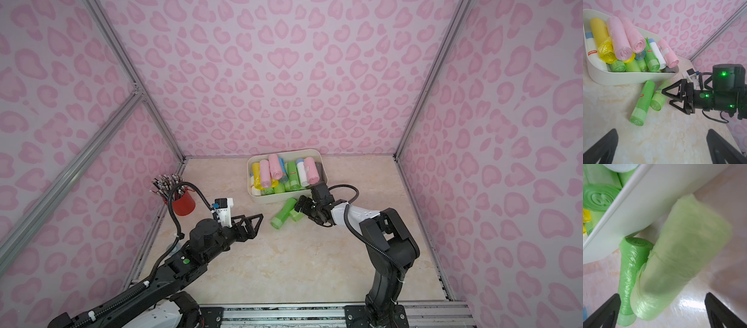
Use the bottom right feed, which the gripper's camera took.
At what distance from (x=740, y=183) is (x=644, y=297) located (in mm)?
141

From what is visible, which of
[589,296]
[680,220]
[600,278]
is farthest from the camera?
[589,296]

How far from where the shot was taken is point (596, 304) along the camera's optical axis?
0.321 meters

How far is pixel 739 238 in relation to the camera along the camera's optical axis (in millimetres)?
91

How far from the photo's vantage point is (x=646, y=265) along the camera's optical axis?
0.099m

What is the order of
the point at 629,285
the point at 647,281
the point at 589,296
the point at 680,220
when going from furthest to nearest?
the point at 589,296, the point at 629,285, the point at 647,281, the point at 680,220

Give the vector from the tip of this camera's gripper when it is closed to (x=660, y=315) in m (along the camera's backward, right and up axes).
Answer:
(-0.061, -0.004, -0.059)

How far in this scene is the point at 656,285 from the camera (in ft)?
0.302

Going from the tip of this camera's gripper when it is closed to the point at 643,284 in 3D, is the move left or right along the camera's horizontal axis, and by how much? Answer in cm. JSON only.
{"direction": "left", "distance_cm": 2.0}

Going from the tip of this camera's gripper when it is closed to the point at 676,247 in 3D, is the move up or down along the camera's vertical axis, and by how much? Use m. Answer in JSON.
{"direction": "up", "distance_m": 0.050}

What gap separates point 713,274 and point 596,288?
14.75 inches

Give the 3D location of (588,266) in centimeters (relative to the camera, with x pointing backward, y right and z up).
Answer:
(-33.0, -28.6, -7.0)

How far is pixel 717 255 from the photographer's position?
0.334 ft

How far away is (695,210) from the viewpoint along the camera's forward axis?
0.064 metres

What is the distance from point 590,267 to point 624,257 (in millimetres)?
288

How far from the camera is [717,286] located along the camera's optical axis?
10.5 centimetres

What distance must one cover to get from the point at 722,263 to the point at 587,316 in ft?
1.891

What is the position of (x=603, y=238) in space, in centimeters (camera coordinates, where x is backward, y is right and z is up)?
(-10.3, -7.1, 0.8)

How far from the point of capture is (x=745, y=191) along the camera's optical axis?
0.085 m

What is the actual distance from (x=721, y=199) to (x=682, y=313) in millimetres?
141

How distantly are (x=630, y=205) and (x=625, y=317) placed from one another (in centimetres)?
17.4

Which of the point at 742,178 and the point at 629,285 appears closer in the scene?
the point at 742,178

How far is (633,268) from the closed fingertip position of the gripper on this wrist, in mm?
53

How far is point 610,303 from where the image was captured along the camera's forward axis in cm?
7.7

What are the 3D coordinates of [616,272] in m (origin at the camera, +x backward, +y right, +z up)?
(-0.222, -0.120, -0.062)

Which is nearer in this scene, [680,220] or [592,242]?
[680,220]

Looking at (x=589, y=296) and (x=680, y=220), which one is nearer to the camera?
(x=680, y=220)
